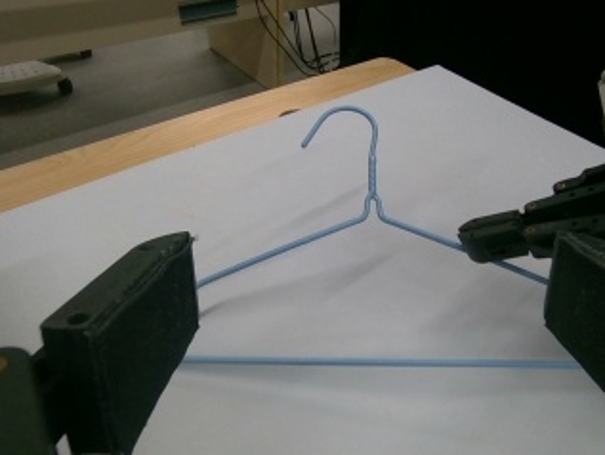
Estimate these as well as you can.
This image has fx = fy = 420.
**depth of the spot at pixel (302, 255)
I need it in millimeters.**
Roughly 342 millimeters from the viewpoint.

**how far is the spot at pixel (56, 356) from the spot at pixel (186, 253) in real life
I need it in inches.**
Just about 1.3 inches.

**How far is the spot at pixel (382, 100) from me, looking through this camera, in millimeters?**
528 millimeters from the camera.

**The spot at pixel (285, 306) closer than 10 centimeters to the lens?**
Nope.

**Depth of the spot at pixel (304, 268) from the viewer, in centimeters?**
The spot at pixel (304, 268) sits about 33.2 centimeters away.

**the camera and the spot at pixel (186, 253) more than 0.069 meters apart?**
Yep.

